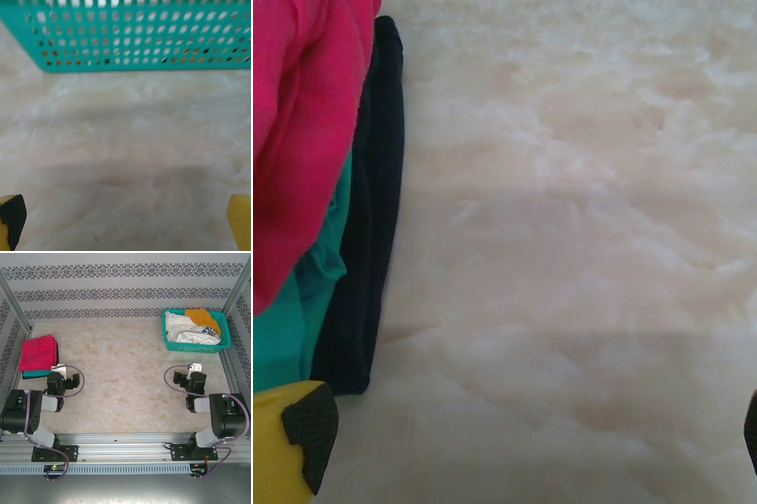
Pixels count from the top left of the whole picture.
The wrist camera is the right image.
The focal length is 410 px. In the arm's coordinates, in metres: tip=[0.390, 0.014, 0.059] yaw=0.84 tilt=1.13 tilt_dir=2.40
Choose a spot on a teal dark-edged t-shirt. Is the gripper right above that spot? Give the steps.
Teal dark-edged t-shirt: pixel (260, 347)
Where the gripper would land: (536, 454)
Offset right in the image ≈ -0.078 m
Offset up in the image ≈ 0.018 m
Image right, in the arm's axes = (cos(yaw), sin(yaw)) = (cos(0.84), sin(0.84)) = (0.667, 0.745)
Image up, in the arm's axes = (-sin(yaw), cos(yaw)) = (-0.745, 0.667)
Move = offset right × image right + offset up × image up = -0.078 × (0.667, 0.745) + 0.018 × (-0.745, 0.667) = (-0.065, -0.046) m
Target = tip + move = (0.390, 0.014) + (-0.065, -0.046) = (0.325, -0.032) m
Distance to move = √((-0.065)² + (-0.046)²) = 0.080 m
Lined up (within 0.02 m)? 0.080 ≥ 0.02, so no
